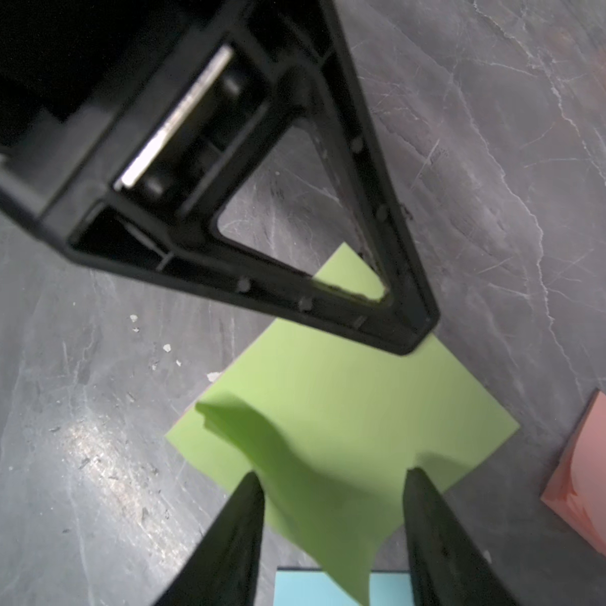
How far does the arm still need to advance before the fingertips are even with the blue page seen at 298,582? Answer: 0.033 m
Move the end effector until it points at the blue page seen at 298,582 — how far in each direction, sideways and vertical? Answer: 0.015 m to the left, 0.115 m down
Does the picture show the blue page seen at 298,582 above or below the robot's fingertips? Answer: below
